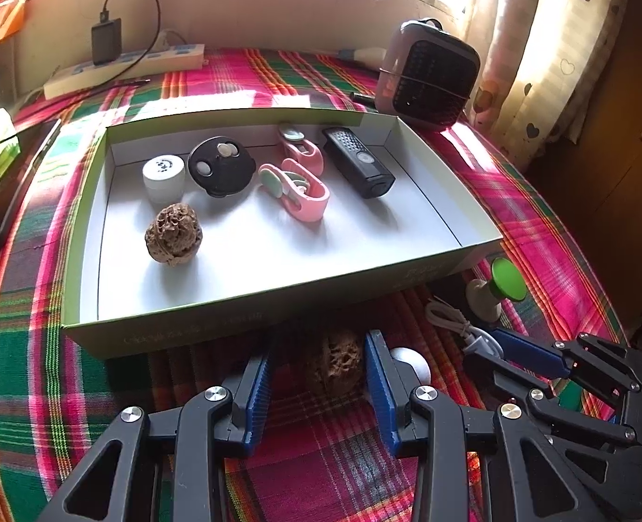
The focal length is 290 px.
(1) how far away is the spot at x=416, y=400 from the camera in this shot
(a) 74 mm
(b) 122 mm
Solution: (a)
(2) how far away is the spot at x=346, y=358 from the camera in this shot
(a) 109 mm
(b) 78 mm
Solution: (a)
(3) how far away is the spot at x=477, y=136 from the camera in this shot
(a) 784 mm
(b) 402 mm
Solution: (b)
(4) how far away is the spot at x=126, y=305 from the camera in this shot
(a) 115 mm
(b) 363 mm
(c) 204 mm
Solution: (a)
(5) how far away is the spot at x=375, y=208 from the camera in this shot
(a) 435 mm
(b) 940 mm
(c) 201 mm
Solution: (c)
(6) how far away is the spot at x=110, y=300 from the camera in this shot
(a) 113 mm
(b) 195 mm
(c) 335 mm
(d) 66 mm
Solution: (a)
